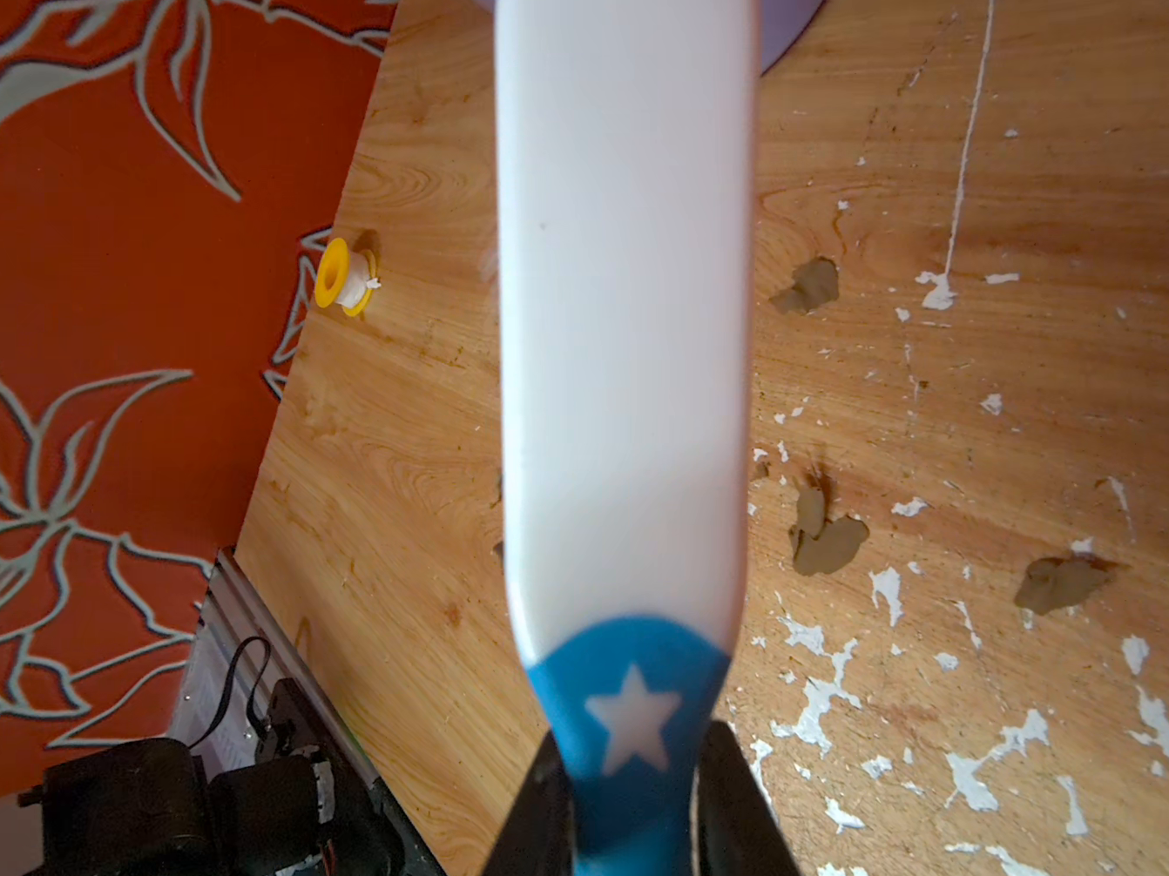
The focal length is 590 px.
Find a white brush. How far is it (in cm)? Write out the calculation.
Pixel: (629, 274)
Edges: (502, 443), (746, 443)
Apparent span = 746 - 502 = 244 px
True span ≈ 2.8 cm
Distance = focal length × true span / apparent span = 590 × 2.8 / 244 = 6.8 cm
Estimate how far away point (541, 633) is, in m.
0.069
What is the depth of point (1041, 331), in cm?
20.1
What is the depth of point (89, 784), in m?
0.316
